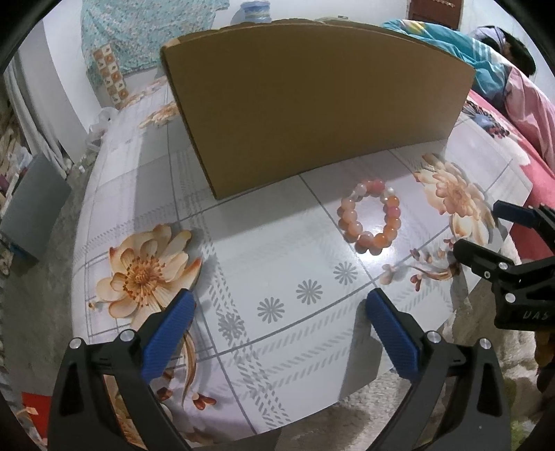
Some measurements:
**Tell me if the flower-patterned table at (278,243) is beyond 93 mm from the camera. True or false?**
true

**Given 60 mm, is the tall cardboard box at (312,111) nearer the camera than that? True or false?**
false

**Distance of the spot at (430,123) from the lens, in millimetres? A rough figure will do.**
162

**Pick the farther one: the spot at (245,141) or the spot at (183,66).**
spot at (245,141)

**Straight-line distance, the tall cardboard box at (312,111) to the flower-patterned table at (278,243), in millimetres? A rough figure will do.**
89

**Camera-to-spot at (160,90) range, in millimetres? A rough figure will do.**
340

**the spot at (300,70) further from lens than the spot at (202,254)
True or false?**
false

